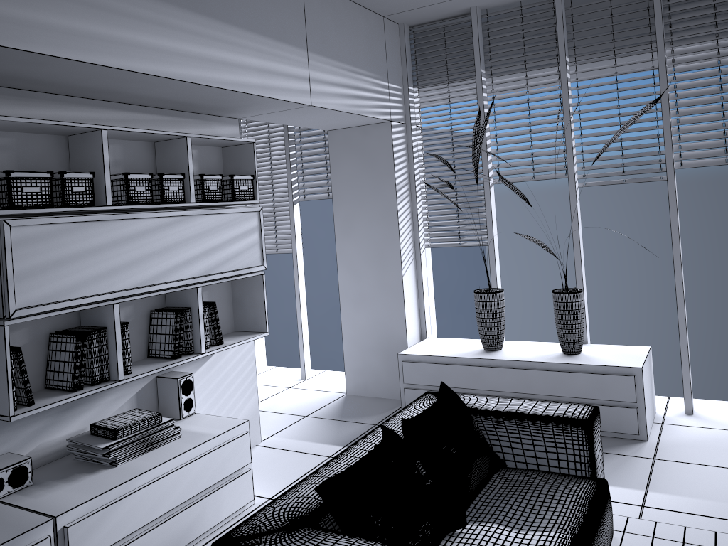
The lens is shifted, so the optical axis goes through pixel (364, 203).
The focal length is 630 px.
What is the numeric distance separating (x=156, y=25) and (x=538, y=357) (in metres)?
3.15

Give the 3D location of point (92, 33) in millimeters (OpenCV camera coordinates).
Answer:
(-1136, -708, 2617)

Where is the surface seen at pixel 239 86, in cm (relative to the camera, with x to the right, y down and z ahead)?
(-68, -64, 341)

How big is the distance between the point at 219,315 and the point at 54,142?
4.89 feet

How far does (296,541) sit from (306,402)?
329 cm

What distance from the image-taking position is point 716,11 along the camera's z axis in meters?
4.19

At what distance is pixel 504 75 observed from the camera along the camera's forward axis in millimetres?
5189

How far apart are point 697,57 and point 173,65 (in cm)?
343

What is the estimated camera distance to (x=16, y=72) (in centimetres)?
265

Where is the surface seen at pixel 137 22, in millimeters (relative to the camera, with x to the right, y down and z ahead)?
(-1023, -817, 2831)

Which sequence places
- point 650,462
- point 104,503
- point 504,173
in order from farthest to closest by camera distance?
point 504,173 → point 650,462 → point 104,503

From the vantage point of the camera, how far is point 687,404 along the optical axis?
423 cm

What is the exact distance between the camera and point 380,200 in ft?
16.5

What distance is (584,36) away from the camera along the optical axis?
15.1 feet

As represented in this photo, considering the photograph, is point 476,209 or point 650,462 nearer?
point 650,462

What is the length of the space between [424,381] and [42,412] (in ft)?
8.29

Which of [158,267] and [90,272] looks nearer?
[90,272]

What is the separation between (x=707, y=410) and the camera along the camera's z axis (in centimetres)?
427

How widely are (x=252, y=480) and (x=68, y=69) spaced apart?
225cm

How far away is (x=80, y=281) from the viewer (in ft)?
9.30

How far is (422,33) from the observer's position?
5468 mm

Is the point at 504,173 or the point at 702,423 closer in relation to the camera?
the point at 702,423

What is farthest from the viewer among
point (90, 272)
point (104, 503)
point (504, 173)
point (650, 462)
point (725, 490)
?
point (504, 173)
